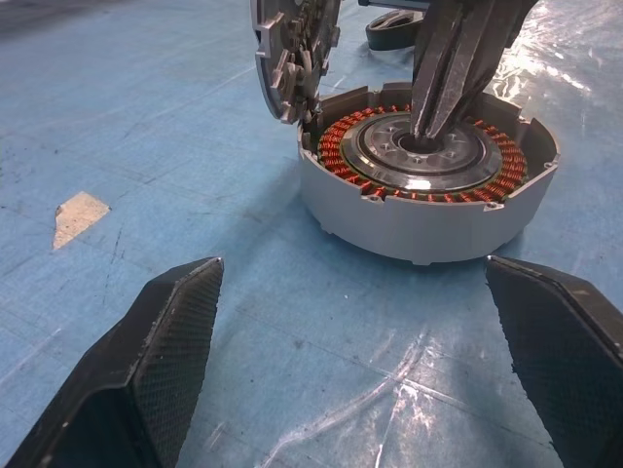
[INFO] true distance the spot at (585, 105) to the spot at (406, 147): 15.7 cm
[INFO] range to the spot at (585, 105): 22.3 cm
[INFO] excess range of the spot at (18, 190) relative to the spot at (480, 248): 5.4 cm
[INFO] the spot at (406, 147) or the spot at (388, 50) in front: the spot at (406, 147)
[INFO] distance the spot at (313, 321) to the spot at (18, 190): 15.8 cm
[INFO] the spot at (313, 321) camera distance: 12.1 cm
